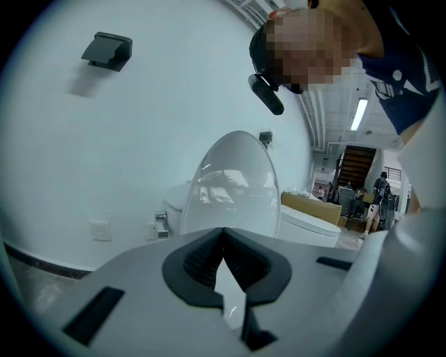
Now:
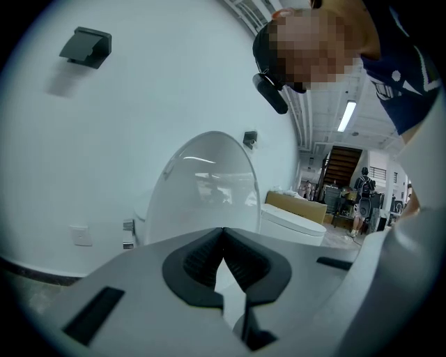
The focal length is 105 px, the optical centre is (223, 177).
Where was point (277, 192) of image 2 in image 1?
[291, 193]
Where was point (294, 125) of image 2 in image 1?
[307, 124]
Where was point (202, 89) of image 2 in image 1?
[219, 92]
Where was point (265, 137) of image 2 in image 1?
[280, 137]
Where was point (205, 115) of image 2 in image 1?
[223, 117]
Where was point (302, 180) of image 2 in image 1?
[316, 182]
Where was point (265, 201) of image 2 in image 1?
[281, 202]
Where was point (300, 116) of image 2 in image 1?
[312, 116]
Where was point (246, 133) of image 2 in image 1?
[261, 134]
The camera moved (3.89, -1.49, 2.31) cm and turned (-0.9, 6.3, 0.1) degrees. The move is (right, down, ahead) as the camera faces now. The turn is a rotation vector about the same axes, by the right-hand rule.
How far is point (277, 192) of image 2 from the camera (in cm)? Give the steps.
Same point in image 1: (291, 193)
Lens distortion: too large to triangulate
Estimated depth ≈ 149.5 cm
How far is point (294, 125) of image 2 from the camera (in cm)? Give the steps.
Same point in image 1: (307, 124)
Lens distortion: too large to triangulate
Estimated depth ≈ 256.5 cm
